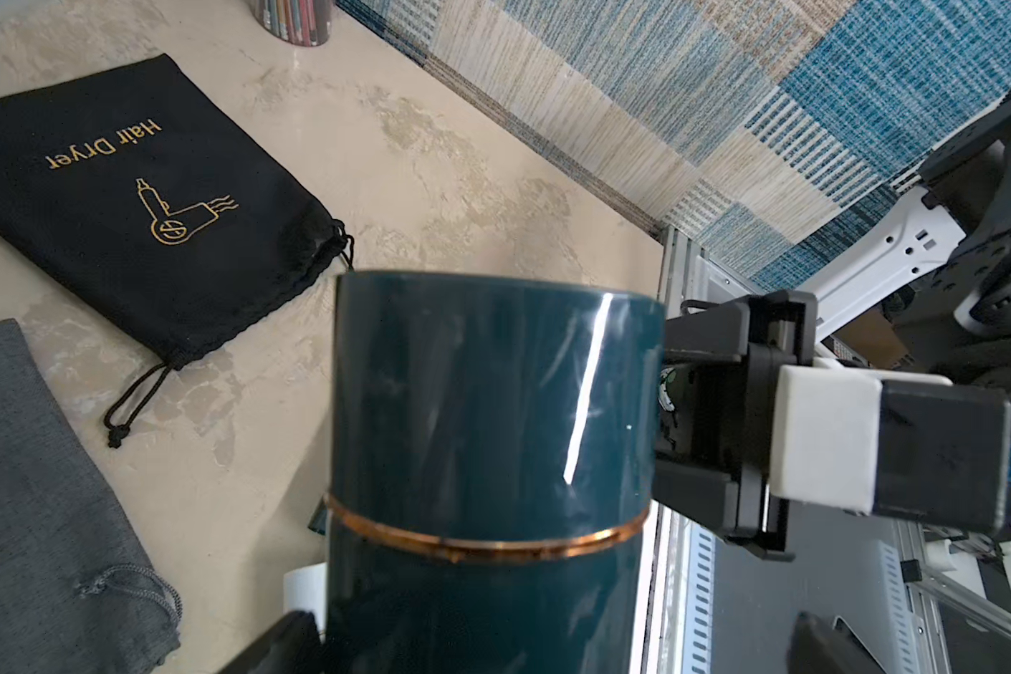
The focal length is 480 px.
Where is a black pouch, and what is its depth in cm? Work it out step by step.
Location: (105, 167)
Endpoints: (42, 88), (228, 339)
Size in the image = sqrt((228 - 42)**2 + (339 - 88)**2) = 312 px
Real size ~ 25.7 cm
Distance = focal length * real size / size in the image = 480 * 25.7 / 312 = 39.5 cm
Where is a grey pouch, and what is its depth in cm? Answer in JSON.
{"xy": [34, 606], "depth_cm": 28.6}
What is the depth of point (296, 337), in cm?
42.8
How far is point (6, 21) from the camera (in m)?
0.416
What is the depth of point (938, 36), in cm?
53.5
